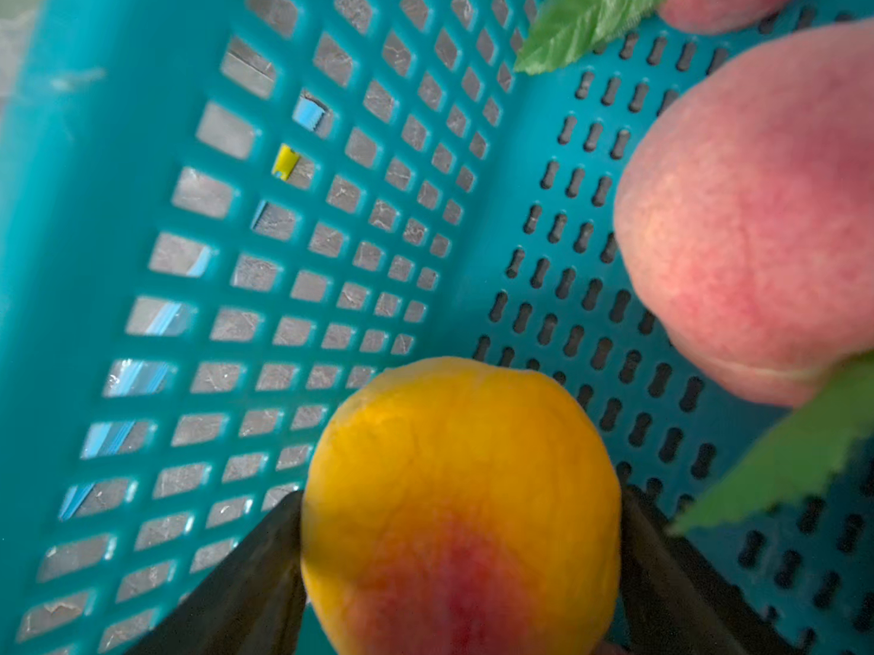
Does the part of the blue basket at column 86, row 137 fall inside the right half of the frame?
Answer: no
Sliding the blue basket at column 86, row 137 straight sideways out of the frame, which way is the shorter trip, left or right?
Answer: left
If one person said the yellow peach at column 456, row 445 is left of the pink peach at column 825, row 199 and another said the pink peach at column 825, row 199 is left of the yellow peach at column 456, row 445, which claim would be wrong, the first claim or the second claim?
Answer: the second claim
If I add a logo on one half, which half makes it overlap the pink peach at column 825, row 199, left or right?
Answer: right
